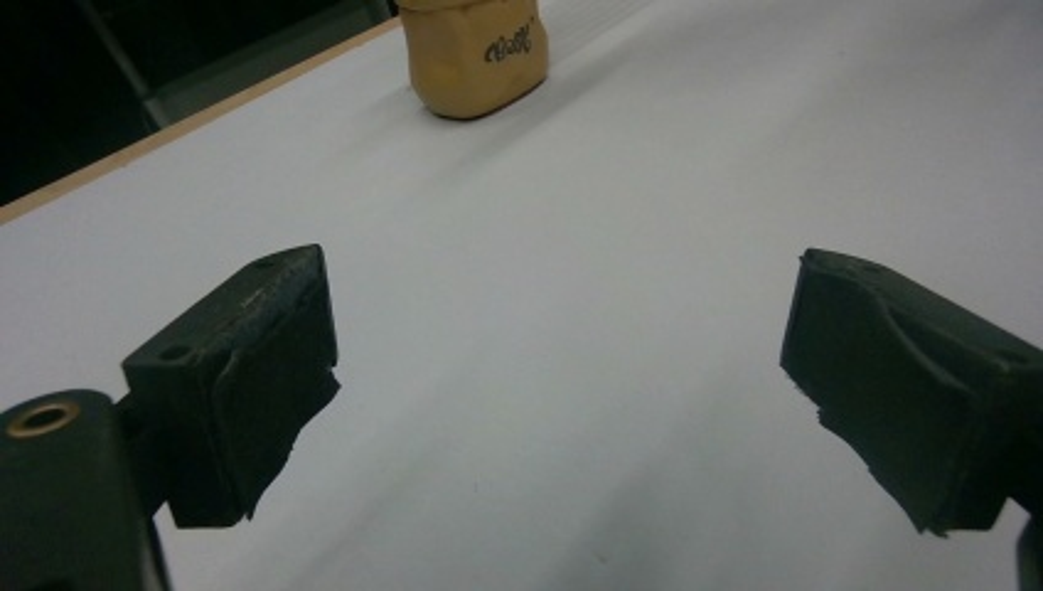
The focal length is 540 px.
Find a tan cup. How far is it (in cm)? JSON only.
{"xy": [475, 40], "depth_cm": 27.9}
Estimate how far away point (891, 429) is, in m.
0.074
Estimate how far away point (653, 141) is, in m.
0.258
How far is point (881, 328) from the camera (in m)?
0.074
